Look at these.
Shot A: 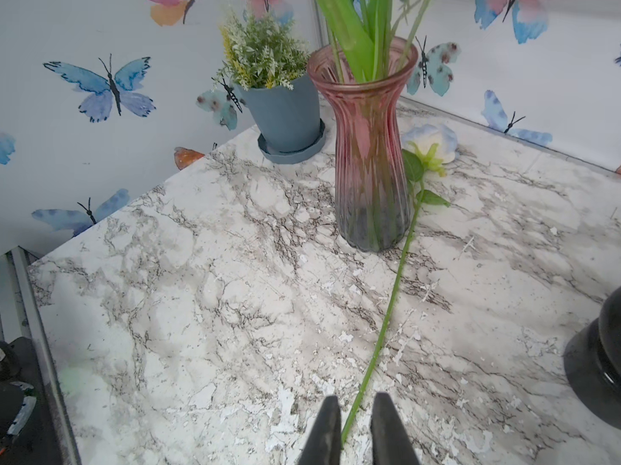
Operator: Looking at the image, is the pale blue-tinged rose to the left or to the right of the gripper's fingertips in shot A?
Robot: right
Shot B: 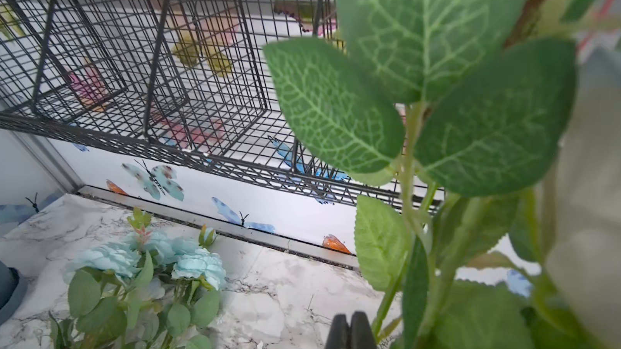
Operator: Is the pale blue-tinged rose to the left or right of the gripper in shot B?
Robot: left
